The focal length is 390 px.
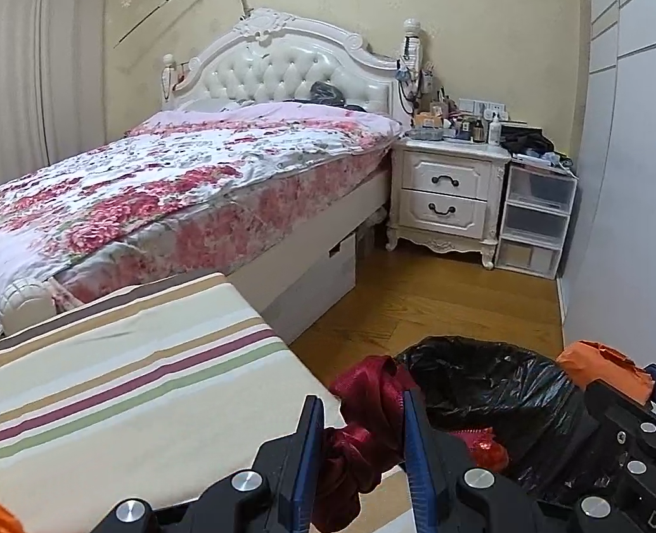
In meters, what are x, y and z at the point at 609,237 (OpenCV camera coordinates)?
(0.797, -0.105, 0.901)

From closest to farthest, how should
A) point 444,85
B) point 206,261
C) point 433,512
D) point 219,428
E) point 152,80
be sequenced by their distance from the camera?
point 433,512
point 219,428
point 206,261
point 444,85
point 152,80

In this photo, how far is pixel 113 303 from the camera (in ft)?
1.214

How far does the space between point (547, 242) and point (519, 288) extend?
27.7 cm

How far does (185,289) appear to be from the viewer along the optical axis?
1.261ft

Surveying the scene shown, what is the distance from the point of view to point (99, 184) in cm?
91.1

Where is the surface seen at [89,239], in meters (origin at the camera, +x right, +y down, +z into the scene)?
(-0.407, -0.056, 0.575)

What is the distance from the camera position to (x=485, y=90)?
1814mm

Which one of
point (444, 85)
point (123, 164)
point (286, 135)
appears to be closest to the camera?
point (123, 164)

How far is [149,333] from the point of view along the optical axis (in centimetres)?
31.9

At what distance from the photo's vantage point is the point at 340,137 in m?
1.391

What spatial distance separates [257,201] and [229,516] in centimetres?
91.9

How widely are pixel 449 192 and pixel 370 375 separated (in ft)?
5.572

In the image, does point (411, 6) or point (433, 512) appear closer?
point (433, 512)

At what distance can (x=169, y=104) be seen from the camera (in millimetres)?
2598

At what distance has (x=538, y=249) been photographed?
64.96 inches

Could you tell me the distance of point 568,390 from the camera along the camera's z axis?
0.337m

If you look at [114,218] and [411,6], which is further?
[411,6]

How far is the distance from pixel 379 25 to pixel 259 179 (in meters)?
1.561

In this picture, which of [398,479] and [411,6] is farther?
[411,6]

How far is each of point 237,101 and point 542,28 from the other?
1.846 meters

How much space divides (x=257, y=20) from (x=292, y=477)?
260.9 cm

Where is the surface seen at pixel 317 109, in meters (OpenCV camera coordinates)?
(-0.061, -0.747, 1.743)
